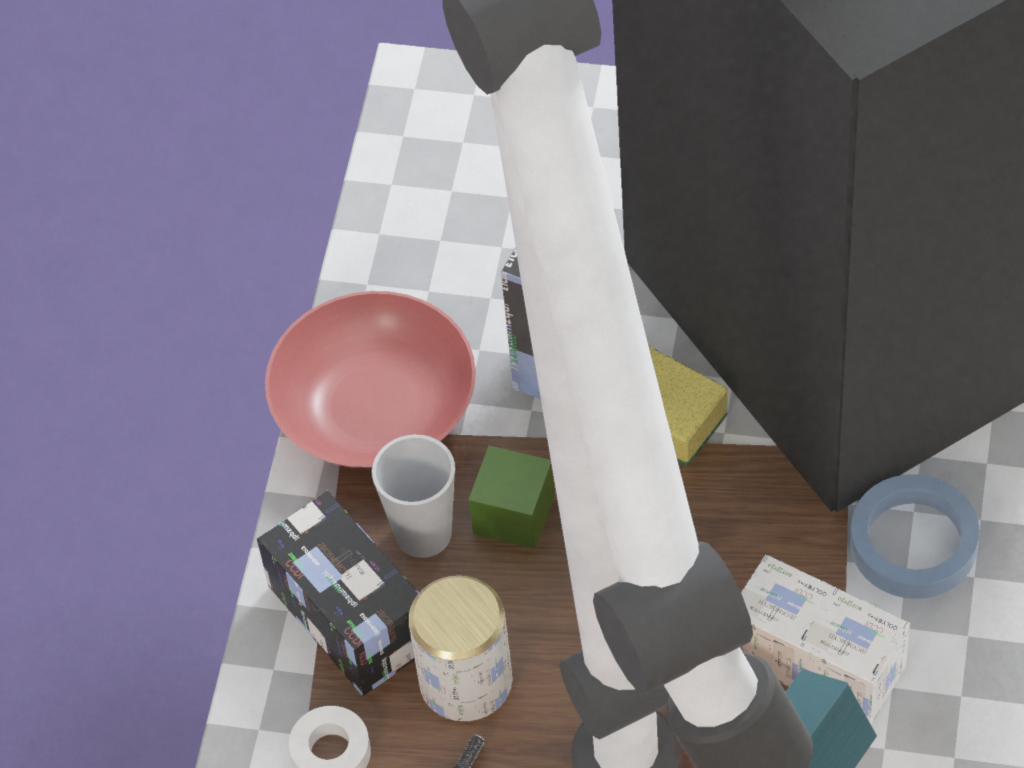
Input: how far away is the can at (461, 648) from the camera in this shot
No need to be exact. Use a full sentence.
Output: Relative to the camera, the can at (461, 648) sits at a depth of 8 feet.
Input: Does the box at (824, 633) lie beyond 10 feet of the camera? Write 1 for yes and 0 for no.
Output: 0
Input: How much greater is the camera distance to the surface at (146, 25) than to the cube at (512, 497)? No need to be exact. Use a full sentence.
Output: Taking the cube at (512, 497) as the reference, the surface at (146, 25) is farther away by 4 feet.
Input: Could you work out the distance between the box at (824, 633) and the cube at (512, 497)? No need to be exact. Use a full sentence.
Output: From the box at (824, 633) to the cube at (512, 497) it is 1 foot.
